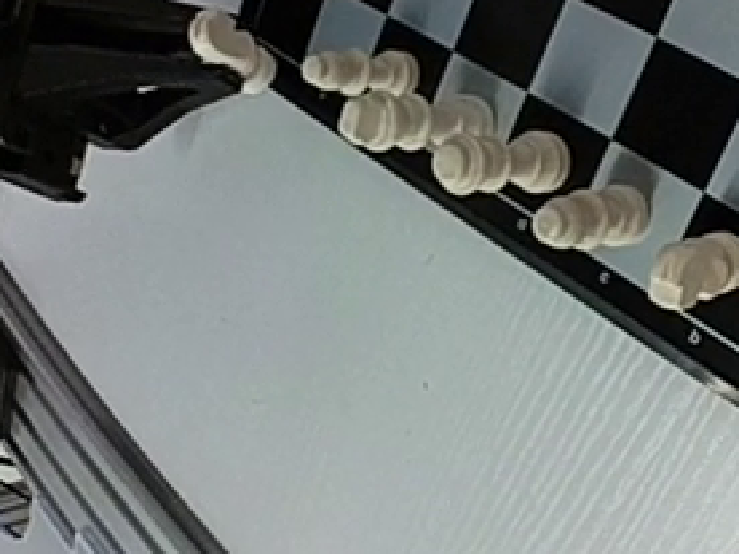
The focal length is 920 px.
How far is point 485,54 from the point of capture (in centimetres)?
27.5

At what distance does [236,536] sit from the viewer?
0.420 metres

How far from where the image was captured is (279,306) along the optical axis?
37.7cm

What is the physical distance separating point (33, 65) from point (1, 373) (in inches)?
11.05

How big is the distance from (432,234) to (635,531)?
12.1cm

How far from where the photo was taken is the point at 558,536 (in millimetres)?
296

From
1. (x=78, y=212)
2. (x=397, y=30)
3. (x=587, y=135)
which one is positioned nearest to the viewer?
(x=587, y=135)

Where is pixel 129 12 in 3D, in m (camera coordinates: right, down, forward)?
(-0.086, -0.091, 0.308)

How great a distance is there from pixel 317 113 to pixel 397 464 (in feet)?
0.435

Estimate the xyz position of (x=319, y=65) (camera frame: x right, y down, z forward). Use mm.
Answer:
(-15, -62, 268)

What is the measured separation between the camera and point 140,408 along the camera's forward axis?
46.2 centimetres

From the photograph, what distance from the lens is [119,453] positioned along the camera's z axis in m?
0.478

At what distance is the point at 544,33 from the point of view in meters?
0.260

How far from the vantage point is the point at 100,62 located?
0.305 meters

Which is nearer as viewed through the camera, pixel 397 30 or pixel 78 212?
pixel 397 30

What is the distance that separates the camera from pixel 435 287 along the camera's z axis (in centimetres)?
32.0

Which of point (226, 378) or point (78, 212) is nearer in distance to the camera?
point (226, 378)

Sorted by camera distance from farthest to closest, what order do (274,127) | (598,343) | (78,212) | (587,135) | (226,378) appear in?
(78,212) > (226,378) > (274,127) > (598,343) > (587,135)

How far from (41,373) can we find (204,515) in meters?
0.148

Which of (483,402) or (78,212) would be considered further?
(78,212)

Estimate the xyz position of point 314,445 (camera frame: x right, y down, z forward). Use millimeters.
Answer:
(-23, 69, 372)

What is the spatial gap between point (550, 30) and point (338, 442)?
0.185 meters

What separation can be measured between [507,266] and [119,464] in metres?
0.268
